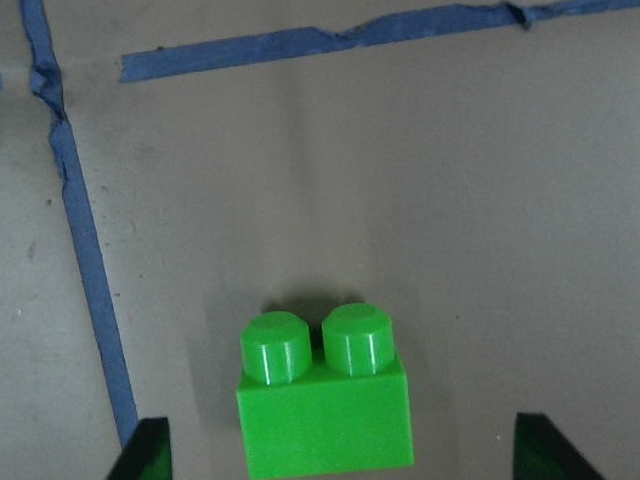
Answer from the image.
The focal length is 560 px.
**Question:** What's the depth to the surface at (159, 61)?
**Answer:** 8.1 in.

**Question:** Tell me the distance from the viewpoint to the surface at (21, 388).
**Answer:** 9.4 in.

**Question:** Which one's nearer, the surface at (79, 267) or the surface at (539, 421)?
**Answer:** The surface at (539, 421).

**Question:** I need the actual distance from the surface at (629, 57) to the surface at (428, 161), not the on-screen one.
**Answer:** 3.2 in.

